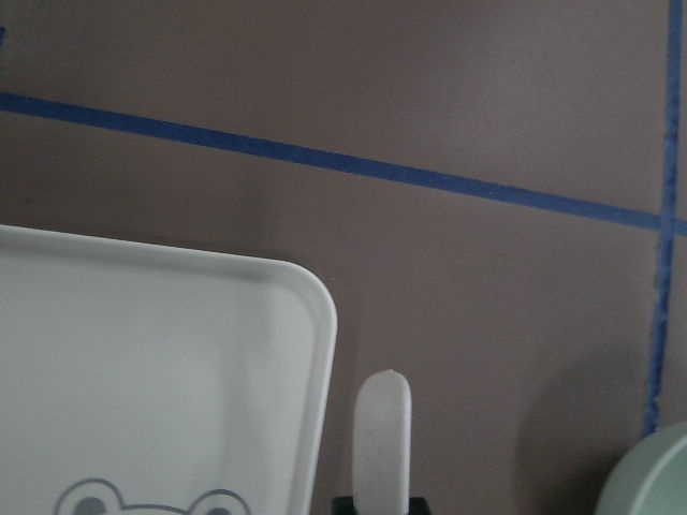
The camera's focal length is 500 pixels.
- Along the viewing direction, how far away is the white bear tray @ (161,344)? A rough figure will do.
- Approximately 10 in
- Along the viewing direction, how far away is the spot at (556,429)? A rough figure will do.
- Approximately 10 in
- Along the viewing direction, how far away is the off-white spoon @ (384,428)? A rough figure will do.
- Approximately 6 in
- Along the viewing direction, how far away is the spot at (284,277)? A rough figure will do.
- Approximately 10 in
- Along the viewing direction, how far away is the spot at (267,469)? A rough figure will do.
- Approximately 10 in
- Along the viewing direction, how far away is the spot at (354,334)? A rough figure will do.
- Approximately 10 in
